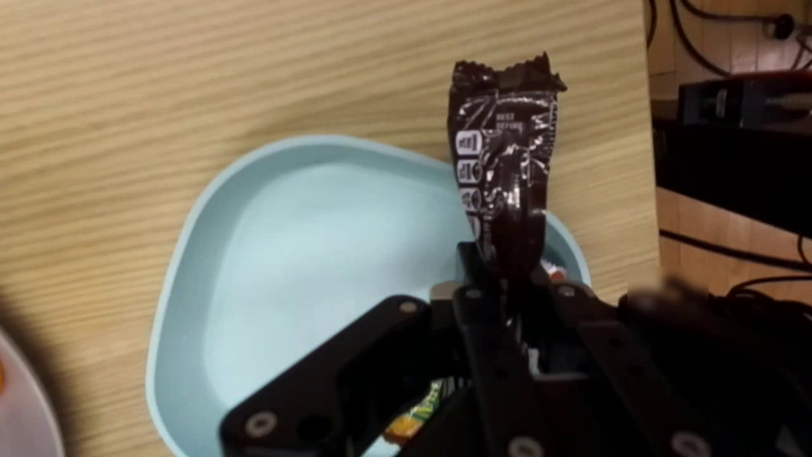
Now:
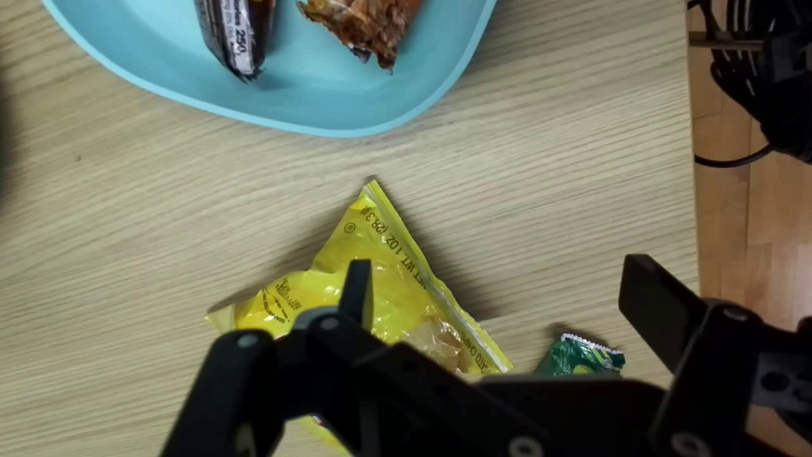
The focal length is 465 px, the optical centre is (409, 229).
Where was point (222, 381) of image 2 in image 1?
on the gripper
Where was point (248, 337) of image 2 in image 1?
on the gripper
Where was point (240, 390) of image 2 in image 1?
on the gripper
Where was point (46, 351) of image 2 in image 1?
out of view
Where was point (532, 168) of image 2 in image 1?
out of view
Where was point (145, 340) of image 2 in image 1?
out of view
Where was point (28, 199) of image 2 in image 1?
out of view
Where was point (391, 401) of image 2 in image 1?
on the gripper
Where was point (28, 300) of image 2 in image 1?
out of view
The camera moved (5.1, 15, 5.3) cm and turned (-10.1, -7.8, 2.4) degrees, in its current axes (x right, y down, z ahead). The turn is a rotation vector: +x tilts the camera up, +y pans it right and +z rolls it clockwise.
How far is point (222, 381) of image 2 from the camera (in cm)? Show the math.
Same point in image 1: it moves with the camera, so can't triangulate
Depth by eye ≈ 9.5 cm
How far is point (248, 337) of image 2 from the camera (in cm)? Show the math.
Same point in image 1: it moves with the camera, so can't triangulate
Depth by eye ≈ 10.8 cm
